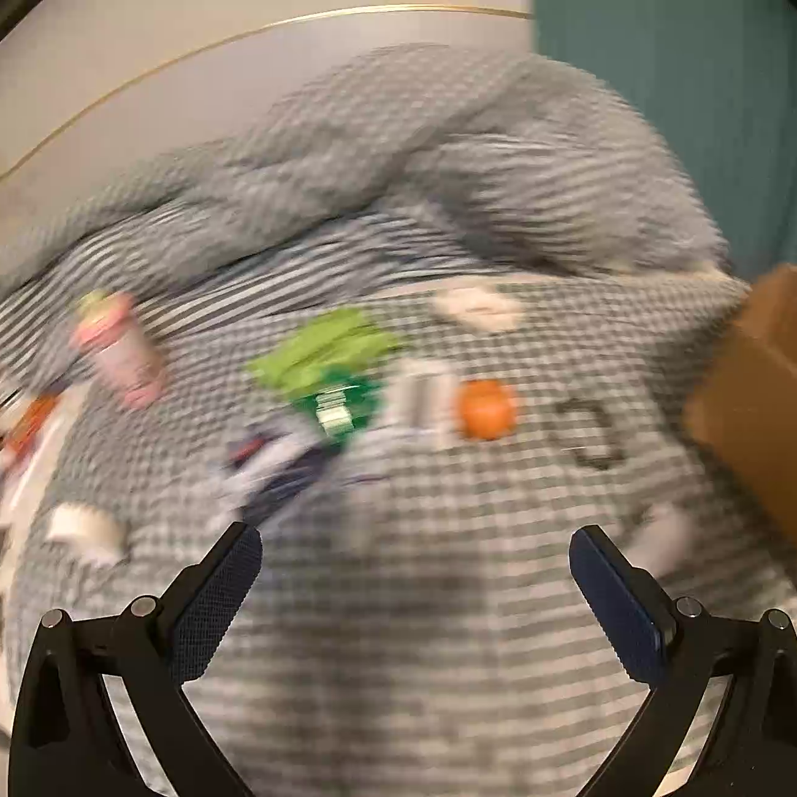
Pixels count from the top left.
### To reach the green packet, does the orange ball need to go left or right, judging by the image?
Left

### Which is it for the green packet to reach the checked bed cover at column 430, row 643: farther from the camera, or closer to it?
Closer

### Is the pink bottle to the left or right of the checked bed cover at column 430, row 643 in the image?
Left

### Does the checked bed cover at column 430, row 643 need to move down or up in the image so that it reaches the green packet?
Up

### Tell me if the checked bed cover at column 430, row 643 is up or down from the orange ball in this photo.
Down

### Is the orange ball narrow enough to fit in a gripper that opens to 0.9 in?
No

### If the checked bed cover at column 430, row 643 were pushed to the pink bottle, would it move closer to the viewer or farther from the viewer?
Farther

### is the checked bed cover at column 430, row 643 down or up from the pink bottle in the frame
Down

